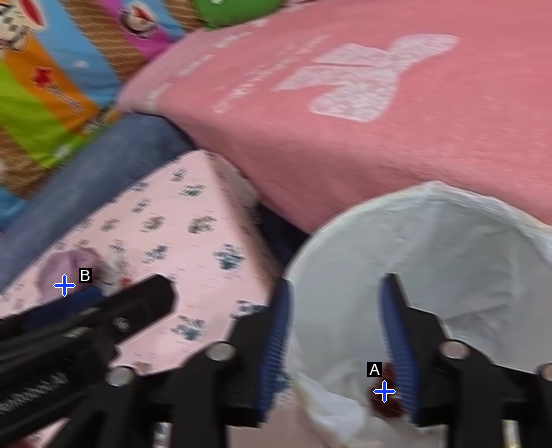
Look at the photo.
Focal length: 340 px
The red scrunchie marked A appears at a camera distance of 13.7 inches.
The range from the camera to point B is 12.2 inches.
